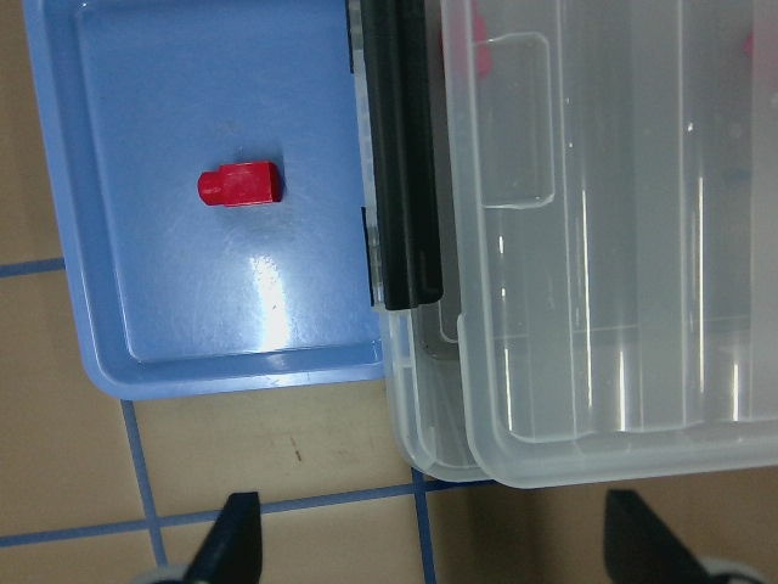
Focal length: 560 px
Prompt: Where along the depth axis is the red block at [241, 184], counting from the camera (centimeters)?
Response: 43 cm.

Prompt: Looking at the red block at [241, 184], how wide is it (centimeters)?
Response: 3 cm.

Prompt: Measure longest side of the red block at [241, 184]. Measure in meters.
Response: 0.06 m.

